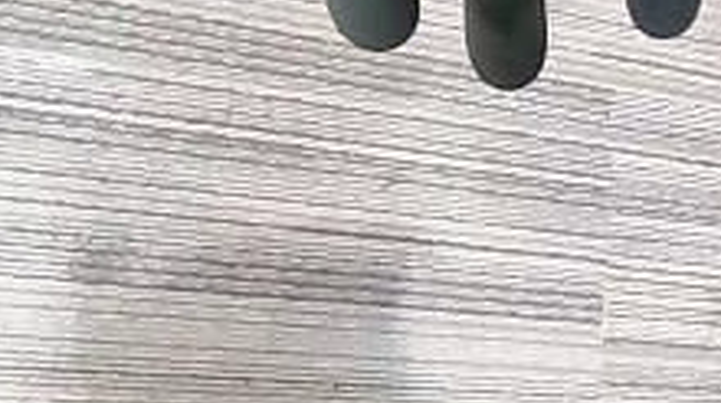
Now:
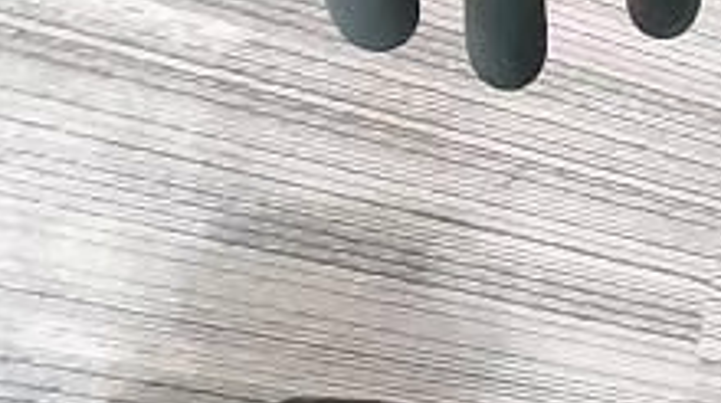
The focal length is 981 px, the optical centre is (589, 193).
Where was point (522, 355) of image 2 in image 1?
[421, 359]
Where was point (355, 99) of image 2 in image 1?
[212, 119]
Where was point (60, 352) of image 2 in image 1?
out of view
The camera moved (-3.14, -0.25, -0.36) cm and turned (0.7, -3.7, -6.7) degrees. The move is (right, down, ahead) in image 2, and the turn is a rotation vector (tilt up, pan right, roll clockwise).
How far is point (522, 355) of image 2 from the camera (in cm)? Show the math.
Same point in image 1: (421, 359)
Lens distortion: small
Corrected for the turn = (421, 359) rotated by (-0.7, 3.7, 6.7) degrees = (466, 353)
Disparity in x = 466 − 522 = -56 px
Pixels from centre = 466 − 589 = -123 px
Depth = (focal length × move right − pixels from centre × move ahead) / disparity = (981 × (-3.14) − (-123) × (-0.36)) / (-56) = (-3080.34 − 44.28) / (-56) = -3124.62 / (-56) = 55.8 cm
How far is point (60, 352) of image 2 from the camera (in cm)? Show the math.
Same point in image 1: out of view, so can't triangulate
Estimated depth ≈ 49.2 cm
